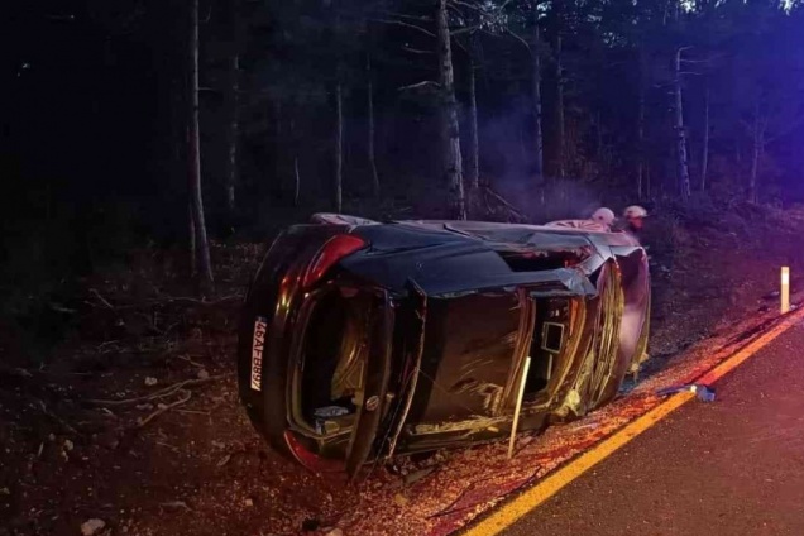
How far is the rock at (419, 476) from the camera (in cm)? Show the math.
Edge pixels: (404, 482), (434, 468)
Actual size ≈ 20.6 cm
Size in the image = √((434 - 404)² + (482 - 468)²) = 33 px
Focal length ≈ 710 px
Distance from the camera = focal length · actual size / size in the image = 710 · 20.6 / 33 = 443.2 cm
